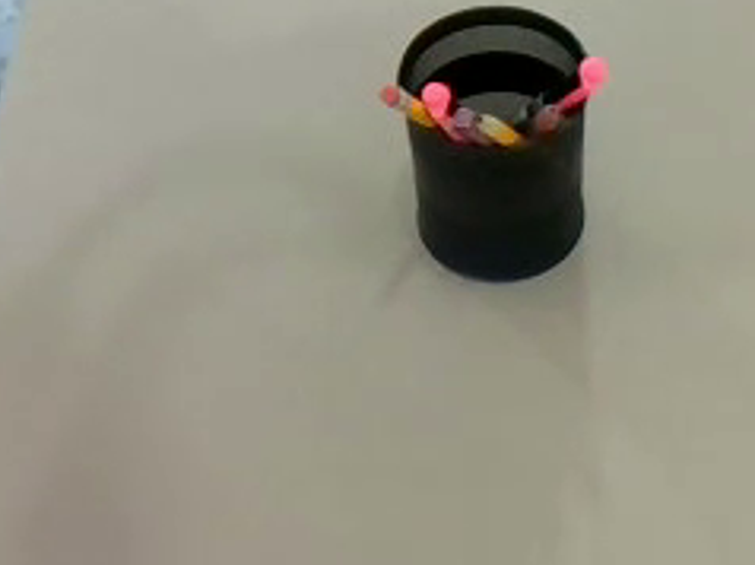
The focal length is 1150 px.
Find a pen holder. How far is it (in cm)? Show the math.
Location: (499, 207)
Endpoints: (487, 11), (502, 280)
Size in pixels = √((502 - 487)² + (280 - 11)²) = 269 px
Actual size ≈ 12.3 cm
Depth = focal length · actual size / size in pixels = 1150 · 12.3 / 269 = 52.6 cm
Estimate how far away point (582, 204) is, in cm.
52.8
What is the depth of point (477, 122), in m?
0.45
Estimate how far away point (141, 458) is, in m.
0.51
